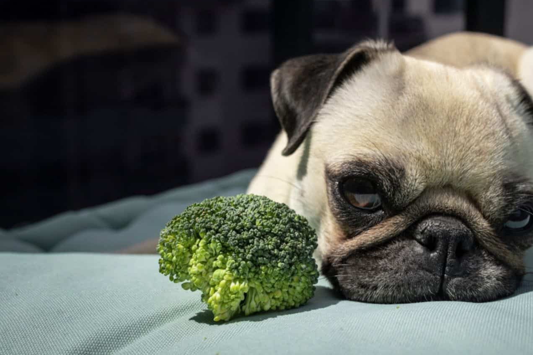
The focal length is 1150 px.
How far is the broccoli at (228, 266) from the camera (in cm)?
43.4
